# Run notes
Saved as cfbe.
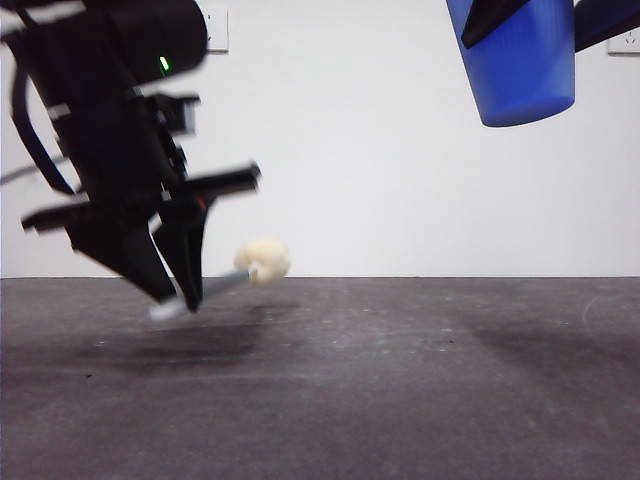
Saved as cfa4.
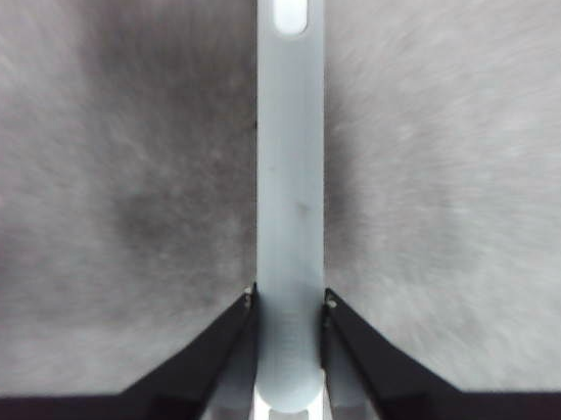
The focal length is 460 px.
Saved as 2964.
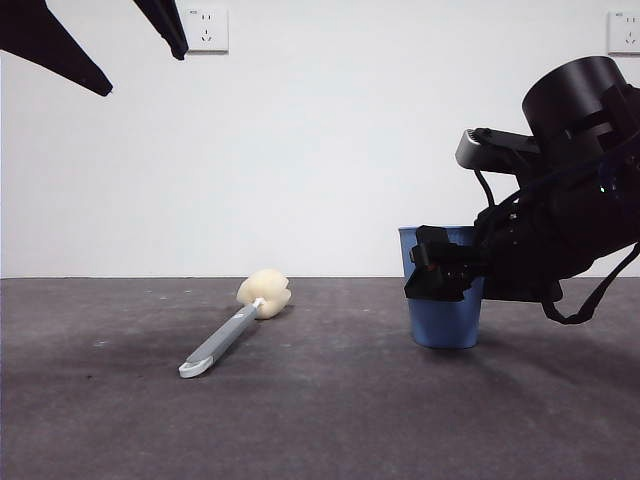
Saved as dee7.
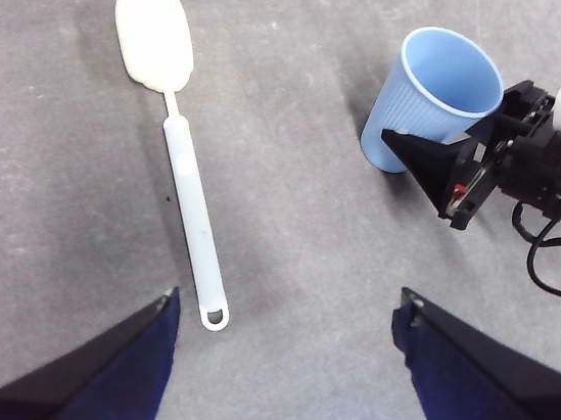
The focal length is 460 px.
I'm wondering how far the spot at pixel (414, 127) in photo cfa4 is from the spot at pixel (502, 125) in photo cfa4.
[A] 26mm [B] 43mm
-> B
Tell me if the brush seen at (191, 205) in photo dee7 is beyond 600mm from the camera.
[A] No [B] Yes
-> A
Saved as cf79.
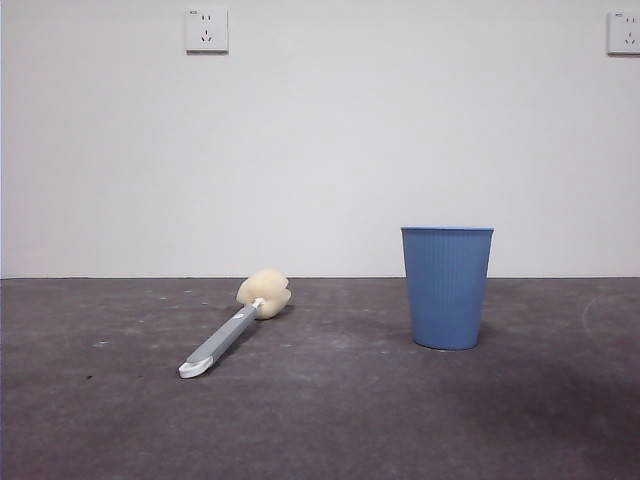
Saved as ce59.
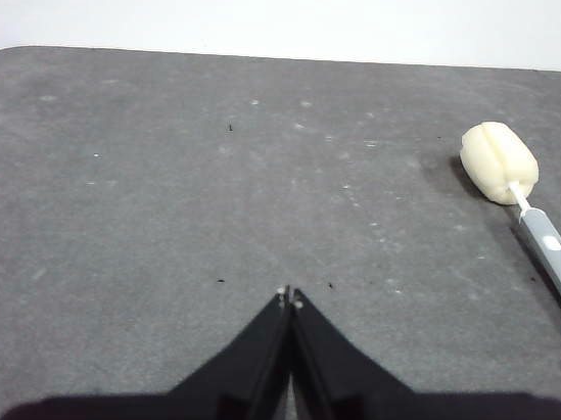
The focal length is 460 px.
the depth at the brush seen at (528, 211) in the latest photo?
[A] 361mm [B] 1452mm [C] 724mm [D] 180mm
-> A
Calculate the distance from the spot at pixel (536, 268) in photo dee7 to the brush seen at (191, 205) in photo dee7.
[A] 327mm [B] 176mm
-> A
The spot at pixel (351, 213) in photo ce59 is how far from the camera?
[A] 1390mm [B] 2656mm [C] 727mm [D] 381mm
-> D
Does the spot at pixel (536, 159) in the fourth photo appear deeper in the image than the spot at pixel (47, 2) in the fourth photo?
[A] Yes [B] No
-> B
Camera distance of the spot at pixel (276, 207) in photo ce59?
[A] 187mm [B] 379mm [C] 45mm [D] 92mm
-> B
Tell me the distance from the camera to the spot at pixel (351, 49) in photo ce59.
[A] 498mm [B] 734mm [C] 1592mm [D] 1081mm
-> B
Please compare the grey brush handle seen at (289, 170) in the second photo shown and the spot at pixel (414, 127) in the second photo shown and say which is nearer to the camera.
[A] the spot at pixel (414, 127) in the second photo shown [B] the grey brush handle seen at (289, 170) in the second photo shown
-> B
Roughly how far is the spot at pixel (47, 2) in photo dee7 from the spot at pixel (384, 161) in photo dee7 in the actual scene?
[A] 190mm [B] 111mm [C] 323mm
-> C
